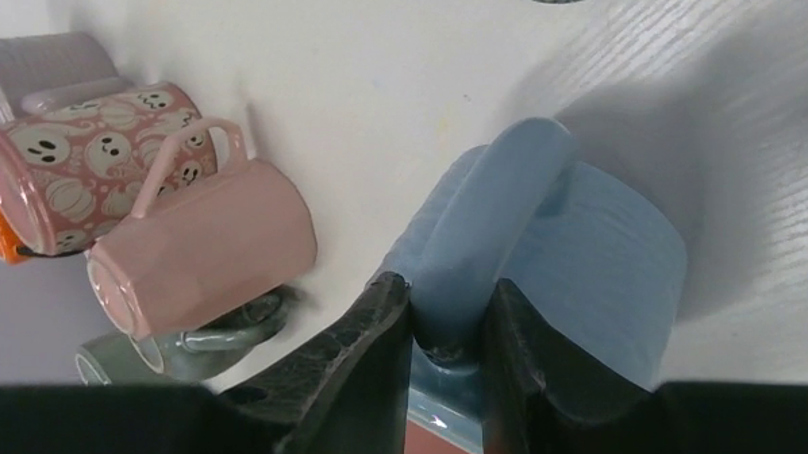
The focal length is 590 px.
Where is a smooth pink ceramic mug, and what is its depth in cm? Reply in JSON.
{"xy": [208, 245], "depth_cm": 32.5}
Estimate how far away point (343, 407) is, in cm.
6.3
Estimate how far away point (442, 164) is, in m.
0.278
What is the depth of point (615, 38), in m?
0.201
